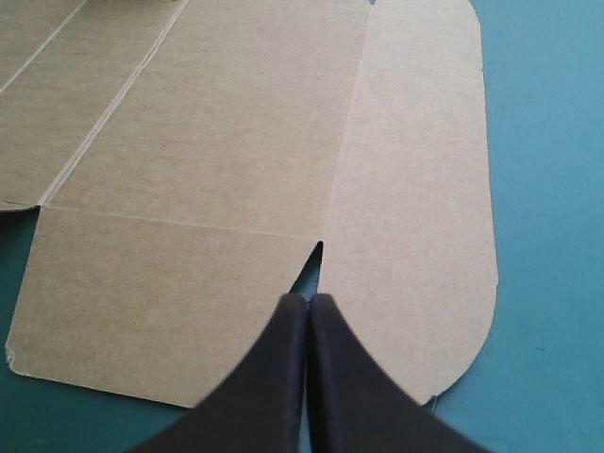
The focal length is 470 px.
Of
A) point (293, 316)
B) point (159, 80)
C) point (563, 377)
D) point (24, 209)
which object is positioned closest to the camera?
point (293, 316)

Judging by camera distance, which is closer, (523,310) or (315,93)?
(523,310)

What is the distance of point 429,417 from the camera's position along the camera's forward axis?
0.227 ft

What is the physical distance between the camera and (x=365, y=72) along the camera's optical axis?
0.386 meters

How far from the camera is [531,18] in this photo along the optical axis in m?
0.433

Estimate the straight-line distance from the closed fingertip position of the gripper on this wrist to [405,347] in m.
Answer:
0.137

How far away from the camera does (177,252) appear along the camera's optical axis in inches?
10.92

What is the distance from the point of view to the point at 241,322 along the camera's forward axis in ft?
0.820

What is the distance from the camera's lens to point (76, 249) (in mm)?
279

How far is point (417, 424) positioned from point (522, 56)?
403 mm

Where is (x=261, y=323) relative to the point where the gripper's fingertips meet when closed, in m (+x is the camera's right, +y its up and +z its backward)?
(-0.022, -0.031, -0.127)

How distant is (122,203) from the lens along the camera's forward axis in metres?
0.301

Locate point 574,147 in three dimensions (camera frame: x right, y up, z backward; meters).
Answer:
(0.191, 0.040, -0.329)

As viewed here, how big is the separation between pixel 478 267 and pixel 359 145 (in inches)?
4.61

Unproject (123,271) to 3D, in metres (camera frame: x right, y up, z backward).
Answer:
(-0.102, -0.038, -0.270)

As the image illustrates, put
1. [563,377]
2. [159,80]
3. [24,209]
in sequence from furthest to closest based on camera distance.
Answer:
[159,80], [24,209], [563,377]

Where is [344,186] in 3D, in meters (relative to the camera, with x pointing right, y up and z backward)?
(0.029, 0.012, -0.309)

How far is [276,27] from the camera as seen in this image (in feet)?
1.406

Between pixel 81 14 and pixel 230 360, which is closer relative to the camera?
pixel 230 360

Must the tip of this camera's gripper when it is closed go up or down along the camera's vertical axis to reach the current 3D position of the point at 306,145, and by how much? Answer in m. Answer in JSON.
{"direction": "up", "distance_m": 0.074}

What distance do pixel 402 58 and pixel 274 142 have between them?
14.5 cm

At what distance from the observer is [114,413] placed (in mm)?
223

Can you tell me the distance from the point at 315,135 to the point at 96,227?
159 millimetres

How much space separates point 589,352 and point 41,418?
27.1 centimetres

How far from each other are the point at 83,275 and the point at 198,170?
98mm

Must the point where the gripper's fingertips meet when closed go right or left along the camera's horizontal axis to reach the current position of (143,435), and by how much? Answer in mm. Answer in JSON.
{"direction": "left", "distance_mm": 74}

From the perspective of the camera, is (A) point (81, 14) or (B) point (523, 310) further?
(A) point (81, 14)
